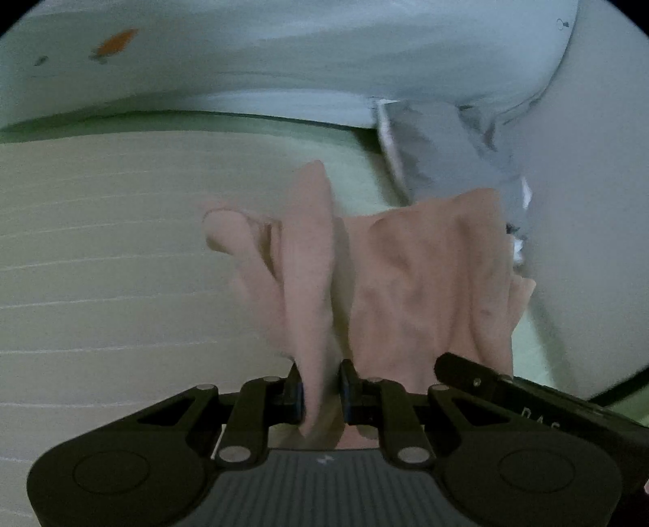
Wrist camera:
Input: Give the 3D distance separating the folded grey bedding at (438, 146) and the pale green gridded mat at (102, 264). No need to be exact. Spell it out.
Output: four hundred forty millimetres
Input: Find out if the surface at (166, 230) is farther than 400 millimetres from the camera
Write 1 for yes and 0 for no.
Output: 0
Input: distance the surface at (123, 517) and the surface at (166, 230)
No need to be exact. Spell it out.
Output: two hundred fifty millimetres
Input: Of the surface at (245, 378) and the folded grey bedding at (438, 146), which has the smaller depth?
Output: the surface at (245, 378)
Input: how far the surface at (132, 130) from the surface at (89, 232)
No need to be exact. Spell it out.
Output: one hundred eighty-eight millimetres
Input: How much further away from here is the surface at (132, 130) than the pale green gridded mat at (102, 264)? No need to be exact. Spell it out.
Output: ninety-six millimetres
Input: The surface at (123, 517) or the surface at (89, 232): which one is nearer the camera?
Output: the surface at (123, 517)
